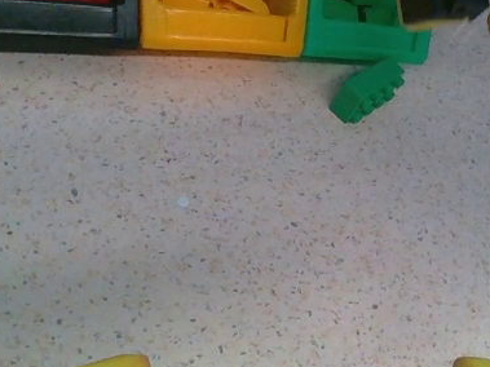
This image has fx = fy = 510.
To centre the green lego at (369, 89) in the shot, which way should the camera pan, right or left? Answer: right
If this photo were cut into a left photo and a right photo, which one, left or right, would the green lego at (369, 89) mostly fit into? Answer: right
